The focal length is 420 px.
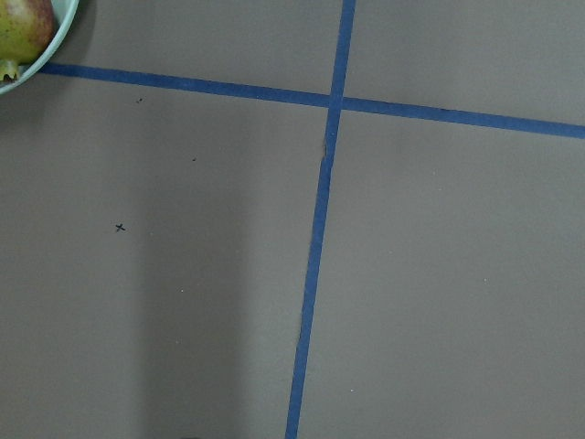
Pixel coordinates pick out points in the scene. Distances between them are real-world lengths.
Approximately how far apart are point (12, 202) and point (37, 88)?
0.098 meters

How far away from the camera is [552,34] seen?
0.333 metres

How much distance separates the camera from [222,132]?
34.5 centimetres

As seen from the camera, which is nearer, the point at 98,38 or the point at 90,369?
the point at 98,38

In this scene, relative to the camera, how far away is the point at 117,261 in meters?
0.357

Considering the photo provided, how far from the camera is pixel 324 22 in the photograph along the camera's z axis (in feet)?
1.101

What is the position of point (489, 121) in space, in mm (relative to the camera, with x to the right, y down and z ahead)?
(157, -78, 339)

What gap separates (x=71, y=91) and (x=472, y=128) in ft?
1.072

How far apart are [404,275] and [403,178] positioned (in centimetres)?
8.0

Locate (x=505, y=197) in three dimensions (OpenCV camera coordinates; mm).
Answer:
(173, -17, 344)

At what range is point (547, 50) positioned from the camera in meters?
0.334

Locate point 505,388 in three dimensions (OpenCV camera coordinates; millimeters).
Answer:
(180, 145, 358)

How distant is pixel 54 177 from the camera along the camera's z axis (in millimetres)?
352

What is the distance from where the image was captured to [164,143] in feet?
1.139

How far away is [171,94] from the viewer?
344 mm

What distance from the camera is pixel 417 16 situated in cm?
33.4

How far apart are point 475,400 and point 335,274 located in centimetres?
16.2

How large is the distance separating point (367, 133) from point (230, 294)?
175mm

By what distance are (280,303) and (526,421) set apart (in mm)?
235

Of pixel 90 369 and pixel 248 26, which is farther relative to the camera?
pixel 90 369
